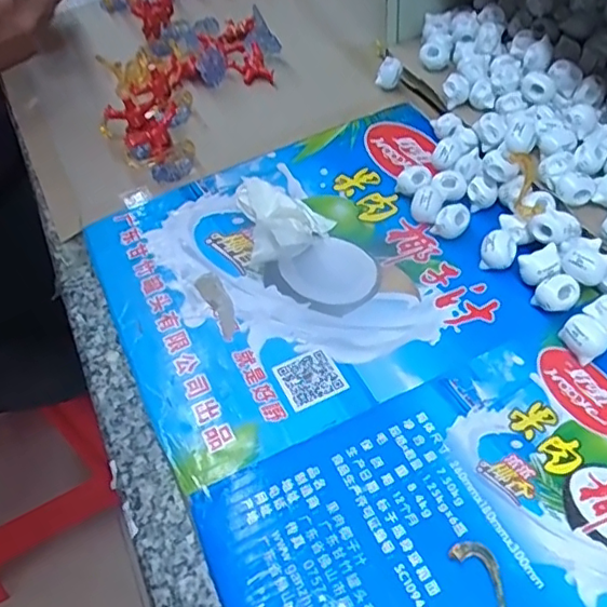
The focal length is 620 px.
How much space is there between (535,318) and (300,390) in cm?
15.0

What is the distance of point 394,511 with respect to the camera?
314 mm

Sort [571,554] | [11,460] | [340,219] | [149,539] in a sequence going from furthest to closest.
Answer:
1. [11,460]
2. [340,219]
3. [149,539]
4. [571,554]

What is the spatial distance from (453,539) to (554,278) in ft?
0.56

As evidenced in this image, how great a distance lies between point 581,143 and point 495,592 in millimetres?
306

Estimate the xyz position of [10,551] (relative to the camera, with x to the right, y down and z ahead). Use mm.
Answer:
(-487, 412, 1037)

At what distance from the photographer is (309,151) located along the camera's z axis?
1.702ft

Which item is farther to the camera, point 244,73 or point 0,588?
point 0,588

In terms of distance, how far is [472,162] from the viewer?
18.14 inches

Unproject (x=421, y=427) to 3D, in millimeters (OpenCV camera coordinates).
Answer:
(65, 68, 343)

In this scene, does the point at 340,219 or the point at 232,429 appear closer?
the point at 232,429

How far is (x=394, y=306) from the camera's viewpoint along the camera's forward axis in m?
0.40

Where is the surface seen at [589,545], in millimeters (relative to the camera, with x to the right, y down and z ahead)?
(135, 114, 294)

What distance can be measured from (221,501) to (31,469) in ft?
3.45

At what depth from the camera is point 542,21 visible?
51.3 centimetres

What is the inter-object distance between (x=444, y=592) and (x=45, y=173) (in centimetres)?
47.1

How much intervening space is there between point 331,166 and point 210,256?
0.412 feet

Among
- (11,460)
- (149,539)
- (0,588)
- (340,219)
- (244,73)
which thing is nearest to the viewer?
(149,539)

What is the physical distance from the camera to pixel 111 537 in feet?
3.89

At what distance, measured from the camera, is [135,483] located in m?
0.35

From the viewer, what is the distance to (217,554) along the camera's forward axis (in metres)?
0.31

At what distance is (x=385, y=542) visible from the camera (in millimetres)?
305
